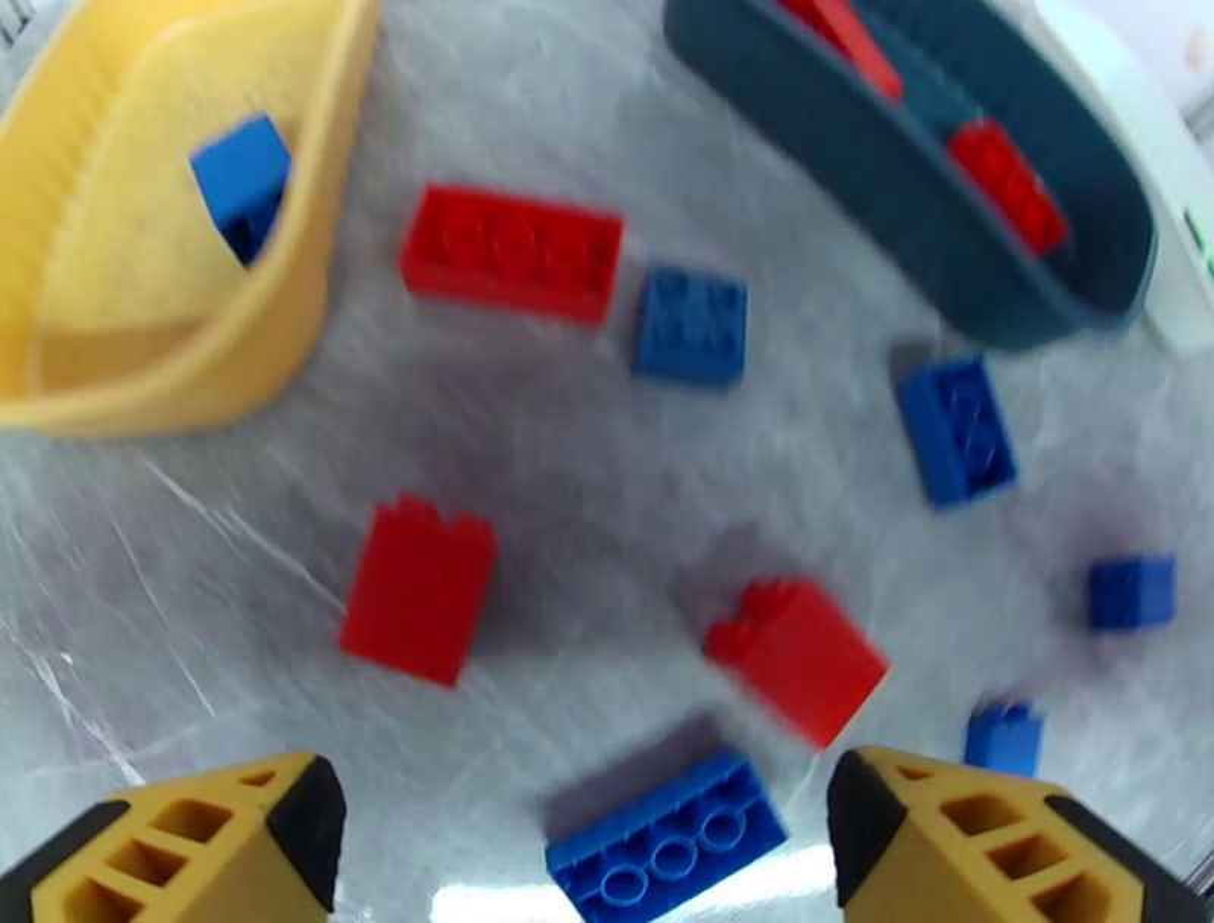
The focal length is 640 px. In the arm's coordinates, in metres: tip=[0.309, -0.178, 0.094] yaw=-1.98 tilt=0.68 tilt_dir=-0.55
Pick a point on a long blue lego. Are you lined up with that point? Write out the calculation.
Long blue lego: pixel (665, 840)
Going straight down, the gripper lands at: (559, 701)
Error right in the image: about 0.026 m
Error up in the image: about -0.038 m
Image right, in the arm's axes = (cos(yaw), sin(yaw)) = (cos(-1.98), sin(-1.98)) = (-0.398, -0.917)
Image up, in the arm's axes = (-sin(yaw), cos(yaw)) = (0.917, -0.398)
Move = error right * image right + error up * image up = 0.026 * (-0.398, -0.917) + (-0.038) * (0.917, -0.398) = (-0.045, -0.009) m
Target = tip + move = (0.309, -0.178) + (-0.045, -0.009) = (0.264, -0.187) m
Distance to move = sqrt((-0.045)^2 + (-0.009)^2) = 0.046 m
Lined up (within 0.02 m)? 0.046 >= 0.02, so no
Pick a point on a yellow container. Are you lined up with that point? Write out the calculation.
Yellow container: pixel (228, 357)
Going straight down, the gripper lands at: (559, 701)
Error right in the image: about -0.085 m
Error up in the image: about 0.084 m
Image right, in the arm's axes = (cos(yaw), sin(yaw)) = (cos(-1.98), sin(-1.98)) = (-0.398, -0.917)
Image up, in the arm's axes = (-sin(yaw), cos(yaw)) = (0.917, -0.398)
Move = error right * image right + error up * image up = -0.085 * (-0.398, -0.917) + 0.084 * (0.917, -0.398) = (0.111, 0.045) m
Target = tip + move = (0.309, -0.178) + (0.111, 0.045) = (0.420, -0.133) m
Distance to move = sqrt(0.111^2 + 0.045^2) = 0.120 m
Lined up (within 0.02 m)? 0.120 >= 0.02, so no
